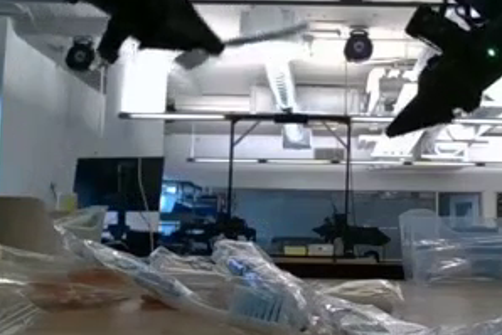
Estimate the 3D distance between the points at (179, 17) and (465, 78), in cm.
27.9
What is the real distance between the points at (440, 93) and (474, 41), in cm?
6.3
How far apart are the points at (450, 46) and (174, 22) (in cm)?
27.4
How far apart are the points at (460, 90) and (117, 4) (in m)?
0.322
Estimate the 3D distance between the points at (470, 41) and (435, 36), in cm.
4.4
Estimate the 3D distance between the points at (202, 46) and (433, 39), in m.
0.235
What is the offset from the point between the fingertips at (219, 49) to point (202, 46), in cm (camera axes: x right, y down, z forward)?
-1.3, 0.2, -1.9
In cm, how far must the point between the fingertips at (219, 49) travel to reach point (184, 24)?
4.8
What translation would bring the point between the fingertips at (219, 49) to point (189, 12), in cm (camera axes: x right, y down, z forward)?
-2.4, -2.7, -3.2
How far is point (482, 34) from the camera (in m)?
0.558
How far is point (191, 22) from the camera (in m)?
0.540
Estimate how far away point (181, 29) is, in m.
0.525
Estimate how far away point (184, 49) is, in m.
0.555
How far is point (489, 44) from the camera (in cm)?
55.6
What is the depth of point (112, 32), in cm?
55.9
